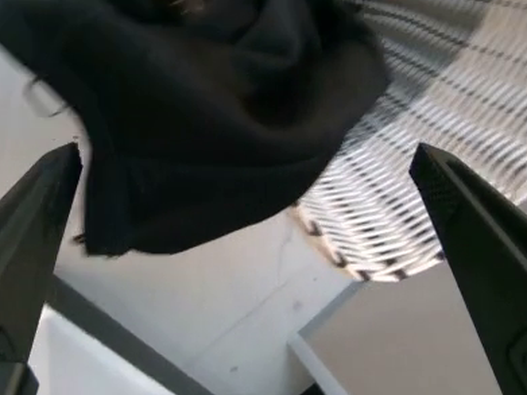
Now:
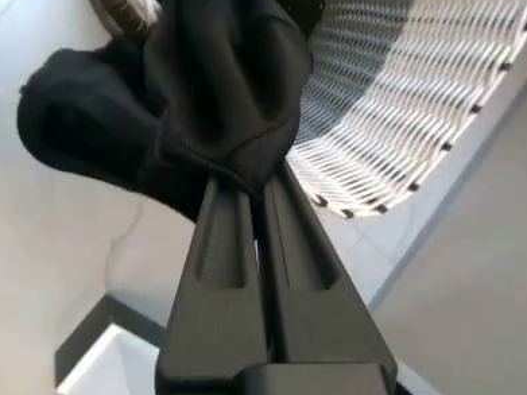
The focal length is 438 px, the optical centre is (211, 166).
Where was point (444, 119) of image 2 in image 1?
[496, 181]
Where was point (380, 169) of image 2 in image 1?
[403, 220]
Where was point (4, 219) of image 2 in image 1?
out of view
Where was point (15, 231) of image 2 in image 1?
out of view
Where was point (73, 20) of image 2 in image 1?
out of view
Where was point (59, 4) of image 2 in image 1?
out of view
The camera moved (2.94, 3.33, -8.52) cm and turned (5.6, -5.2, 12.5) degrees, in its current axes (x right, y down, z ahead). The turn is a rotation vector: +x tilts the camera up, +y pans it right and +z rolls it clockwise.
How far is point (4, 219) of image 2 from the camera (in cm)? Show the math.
Same point in image 1: out of view, so can't triangulate
Depth by eye ≈ 70.3 cm
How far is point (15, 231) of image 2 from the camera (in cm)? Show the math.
Same point in image 1: out of view, so can't triangulate
Depth by eye ≈ 71.5 cm
